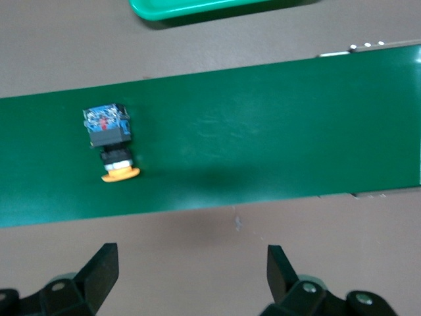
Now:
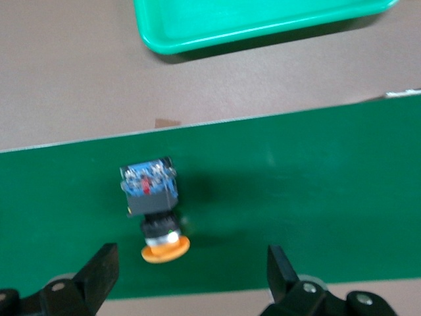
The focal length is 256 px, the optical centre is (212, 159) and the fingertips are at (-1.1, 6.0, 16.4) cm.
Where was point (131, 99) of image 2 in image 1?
[122, 59]
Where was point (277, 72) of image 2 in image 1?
[244, 39]
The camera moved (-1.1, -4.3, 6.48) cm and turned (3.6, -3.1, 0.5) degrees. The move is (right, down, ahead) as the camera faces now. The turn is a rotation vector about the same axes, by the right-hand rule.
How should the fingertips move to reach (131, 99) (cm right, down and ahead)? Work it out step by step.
Same point in image 1: (122, 59)
Lens distortion: small
With the camera's turn undone = (122, 59) rotated by (-3.6, 3.1, -0.5) degrees = (138, 79)
Disparity in y = 79 - 99 = -20 px
Pixels from centre = 79 - 159 = -80 px
Depth = (focal length * move down - pixels from centre * move ahead) / disparity = (256 * (-4.3) - (-80) * 6.48) / (-20) = (-1100.8 - (-518.4)) / (-20) = -582.4 / (-20) = 29.1 cm
Right of the camera = (x - centre x) * depth / focal length = (131 - 212) * 29.1 / 256 = -9.2 cm
Down from the camera = (y - centre y) * depth / focal length = (99 - 159) * 29.1 / 256 = -6.8 cm
Offset = (right, down, depth) - fingertips = (-9.2, -6.8, 29.1) - (-1.1, 6.0, 16.4) = (-8.1, -12.8, 12.7) cm
Between the fingers? no
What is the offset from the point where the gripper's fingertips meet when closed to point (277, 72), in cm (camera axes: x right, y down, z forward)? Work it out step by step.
Same point in image 1: (244, 39)
Lens distortion: small
With the camera's turn undone = (244, 39) rotated by (-3.6, 3.1, -0.5) degrees = (256, 57)
Disparity in x = 256 - 277 = -21 px
Pixels from centre = 256 - 212 = 44 px
Depth = (focal length * move right - pixels from centre * move ahead) / disparity = (256 * (-1.1) - 44 * 6.48) / (-21) = (-281.6 - 285.12) / (-21) = -566.72 / (-21) = 27.0 cm
Right of the camera = (x - centre x) * depth / focal length = (277 - 212) * 27.0 / 256 = 6.9 cm
Down from the camera = (y - centre y) * depth / focal length = (72 - 159) * 27.0 / 256 = -9.2 cm
Offset = (right, down, depth) - fingertips = (6.9, -9.2, 27.0) - (-1.1, 6.0, 16.4) = (8.0, -15.2, 10.6) cm
Between the fingers? no
